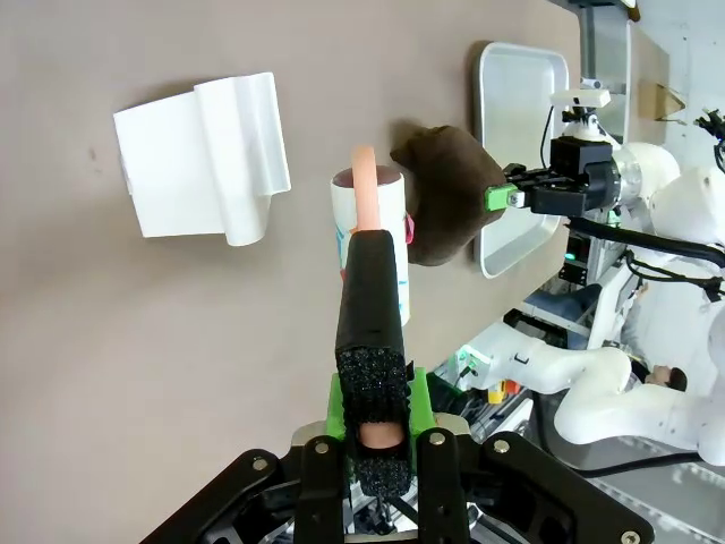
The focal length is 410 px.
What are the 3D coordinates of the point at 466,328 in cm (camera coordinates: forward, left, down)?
(69.8, -16.7, 6.1)

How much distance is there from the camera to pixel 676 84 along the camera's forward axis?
2.28 meters

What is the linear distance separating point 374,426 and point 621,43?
3.76m

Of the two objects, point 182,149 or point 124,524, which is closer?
point 182,149

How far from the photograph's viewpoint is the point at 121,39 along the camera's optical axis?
0.22 metres

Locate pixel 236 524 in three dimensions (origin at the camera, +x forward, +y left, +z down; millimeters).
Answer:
(88, 34, 58)

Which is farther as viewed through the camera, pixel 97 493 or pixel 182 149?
pixel 97 493

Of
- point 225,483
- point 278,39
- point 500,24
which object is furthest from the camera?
point 500,24

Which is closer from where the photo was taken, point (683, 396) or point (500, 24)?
point (500, 24)

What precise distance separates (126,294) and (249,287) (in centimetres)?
12.0

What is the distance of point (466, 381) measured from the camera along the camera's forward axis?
101.7 centimetres

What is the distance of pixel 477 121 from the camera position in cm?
51.7

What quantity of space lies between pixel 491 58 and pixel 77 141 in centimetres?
51.9

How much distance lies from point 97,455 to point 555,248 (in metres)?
0.92

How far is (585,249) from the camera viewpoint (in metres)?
1.93

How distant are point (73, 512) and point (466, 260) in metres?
0.63

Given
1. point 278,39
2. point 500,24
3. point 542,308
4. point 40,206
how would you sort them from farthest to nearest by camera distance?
point 542,308 → point 500,24 → point 278,39 → point 40,206

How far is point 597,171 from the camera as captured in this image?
0.40m

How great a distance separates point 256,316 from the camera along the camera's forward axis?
1.303ft

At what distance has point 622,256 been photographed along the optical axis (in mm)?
1987

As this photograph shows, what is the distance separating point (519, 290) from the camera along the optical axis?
2.622ft

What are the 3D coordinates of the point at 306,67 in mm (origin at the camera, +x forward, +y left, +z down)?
(336, 59, -208)

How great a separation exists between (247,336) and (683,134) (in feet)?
11.37
